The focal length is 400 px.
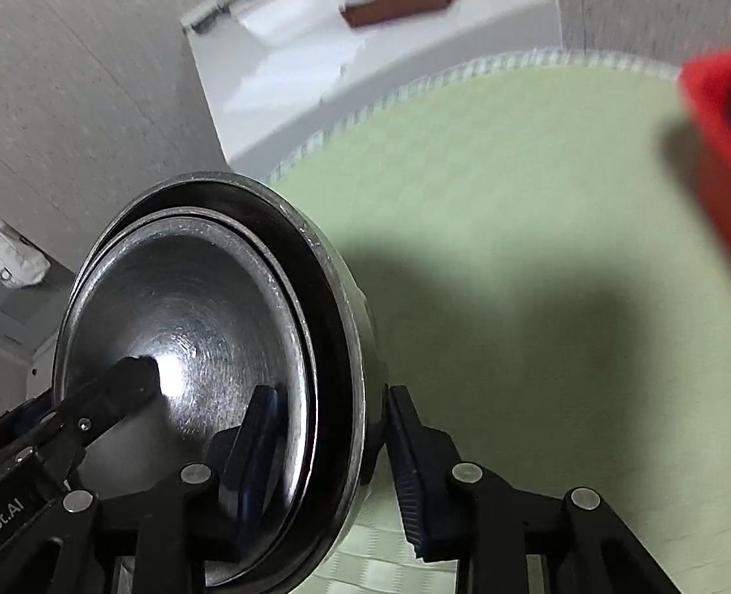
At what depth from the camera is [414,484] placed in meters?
0.076

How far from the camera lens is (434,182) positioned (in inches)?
8.45

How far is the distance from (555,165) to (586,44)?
427 millimetres

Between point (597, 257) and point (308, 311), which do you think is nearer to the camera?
point (308, 311)

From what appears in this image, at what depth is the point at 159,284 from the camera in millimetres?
134

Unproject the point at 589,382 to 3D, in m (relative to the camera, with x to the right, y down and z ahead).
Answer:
(0.094, 0.035, 0.146)

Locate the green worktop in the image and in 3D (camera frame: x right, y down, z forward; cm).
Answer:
(531,229), at (8.1, -3.2, 18.3)

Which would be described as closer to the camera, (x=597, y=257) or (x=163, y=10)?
(x=597, y=257)

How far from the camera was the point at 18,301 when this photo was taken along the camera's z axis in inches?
53.75

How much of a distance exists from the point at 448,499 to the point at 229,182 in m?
0.110

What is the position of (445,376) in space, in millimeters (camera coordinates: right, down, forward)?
(35, 34, 169)

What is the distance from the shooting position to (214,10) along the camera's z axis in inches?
36.09

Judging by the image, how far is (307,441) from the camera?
3.85 inches

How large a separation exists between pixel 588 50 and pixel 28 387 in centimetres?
264.2

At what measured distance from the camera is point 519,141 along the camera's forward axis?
0.207 metres

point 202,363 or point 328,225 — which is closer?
point 202,363

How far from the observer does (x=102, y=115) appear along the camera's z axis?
1.038 meters

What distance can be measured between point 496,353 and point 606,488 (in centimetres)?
7.6
